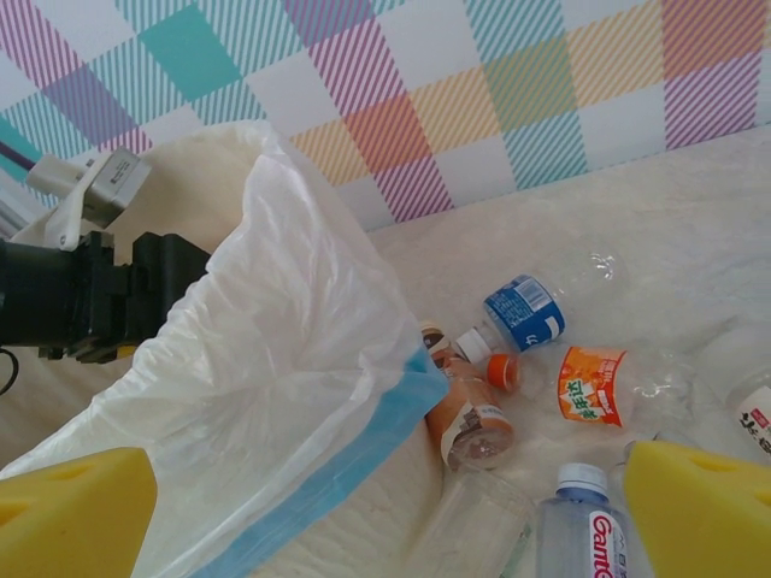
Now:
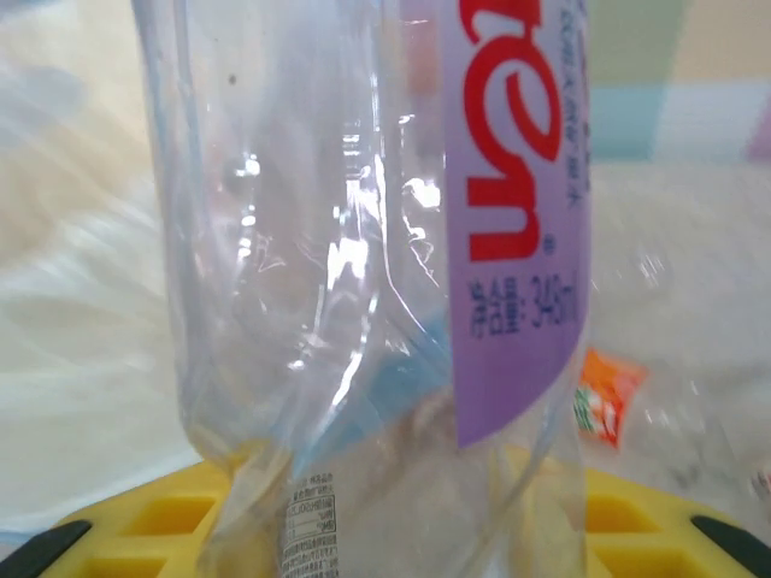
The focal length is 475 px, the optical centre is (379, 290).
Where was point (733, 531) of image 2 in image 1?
on the gripper
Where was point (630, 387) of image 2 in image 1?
[612, 368]
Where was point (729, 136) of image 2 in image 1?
[644, 135]
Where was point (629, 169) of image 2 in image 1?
[571, 184]
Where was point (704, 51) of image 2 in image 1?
[594, 77]
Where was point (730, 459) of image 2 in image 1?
[724, 409]
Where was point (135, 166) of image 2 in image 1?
hidden
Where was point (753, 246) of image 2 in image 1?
[692, 220]
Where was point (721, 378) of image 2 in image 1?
[697, 341]
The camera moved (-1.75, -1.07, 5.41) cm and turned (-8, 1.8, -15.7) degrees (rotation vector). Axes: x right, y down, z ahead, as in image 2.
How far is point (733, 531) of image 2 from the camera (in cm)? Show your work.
Same point in image 1: it moves with the camera, so can't triangulate
Depth ≈ 5.9 cm
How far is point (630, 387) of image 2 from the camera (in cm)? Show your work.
Same point in image 1: (612, 368)
Lens distortion: small
With the camera's turn undone = (612, 368) rotated by (8, -1.8, 15.7) degrees = (569, 357)
Parallax in x = 569 - 630 = -61 px
Pixels from centre = 569 - 379 = 190 px
Depth = (focal length · move right - pixels from centre · move ahead) / parallax = (475 · (-1.75) - 190 · 5.41) / (-61) = (-831.25 - 1027.9) / (-61) = -1859.15 / (-61) = 30.5 cm
